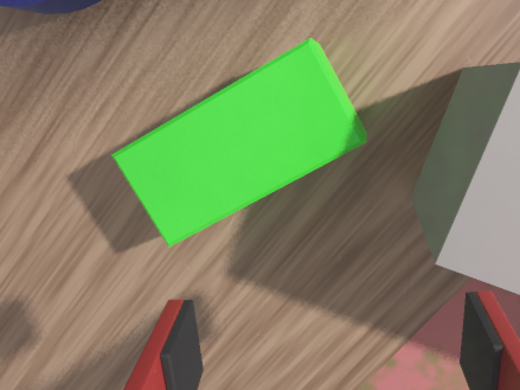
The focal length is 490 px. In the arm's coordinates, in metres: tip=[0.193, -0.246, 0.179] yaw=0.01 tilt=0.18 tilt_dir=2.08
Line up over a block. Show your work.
Block: pixel (242, 142)
Spot straight below the gripper: (345, 221)
Offset right in the picture: about -0.034 m
Offset up in the picture: about 0.039 m
Picture right, in the arm's axes = (cos(yaw), sin(yaw)) = (cos(0.01), sin(0.01)) = (1.000, 0.010)
Picture up, in the arm's axes = (-sin(yaw), cos(yaw)) = (-0.010, 1.000)
Move = offset right * picture right + offset up * picture up = -0.034 * (1.000, 0.010) + 0.039 * (-0.010, 1.000) = (-0.034, 0.039) m
Goal = tip + move = (0.193, -0.246) + (-0.034, 0.039) = (0.159, -0.207) m
Length of the move = sqrt((-0.034)^2 + 0.039^2) = 0.052 m
Lined up to begin with (within 0.02 m)? 0.052 >= 0.02, so no
